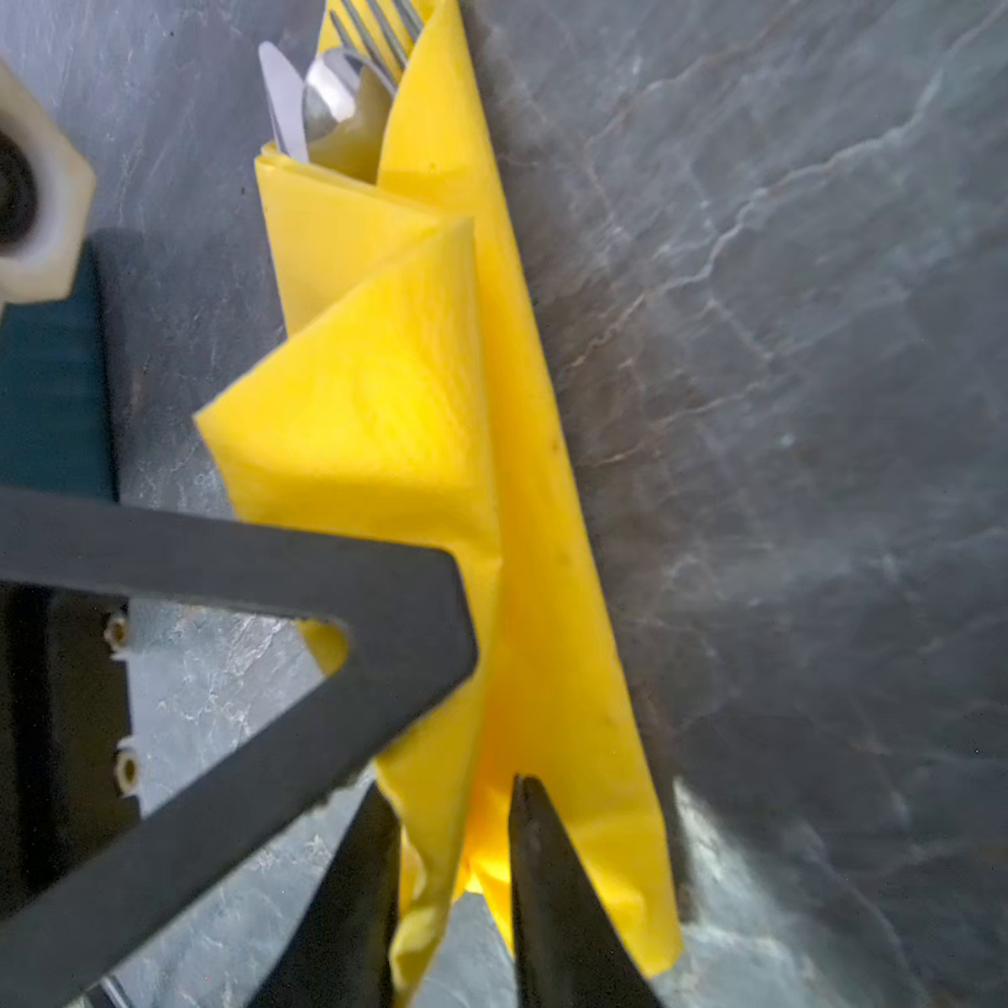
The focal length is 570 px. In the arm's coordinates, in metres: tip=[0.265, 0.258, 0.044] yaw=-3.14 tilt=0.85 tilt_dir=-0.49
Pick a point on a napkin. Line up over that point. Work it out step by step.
Napkin: pixel (391, 428)
Where the gripper would land: (506, 766)
Error right in the image ≈ 0.002 m
Error up in the image ≈ 0.059 m
Image right, in the arm's axes = (cos(yaw), sin(yaw)) = (cos(-3.14), sin(-3.14)) = (-1.000, -0.002)
Image up, in the arm's axes = (-sin(yaw), cos(yaw)) = (0.002, -1.000)
Move = error right × image right + error up × image up = 0.002 × (-1.000, -0.002) + 0.059 × (0.002, -1.000) = (-0.002, -0.059) m
New position = tip + move = (0.265, 0.258) + (-0.002, -0.059) = (0.263, 0.199) m
Length of the move = √((-0.002)² + (-0.059)²) = 0.059 m
Lined up already (within 0.02 m)? 0.059 ≥ 0.02, so no
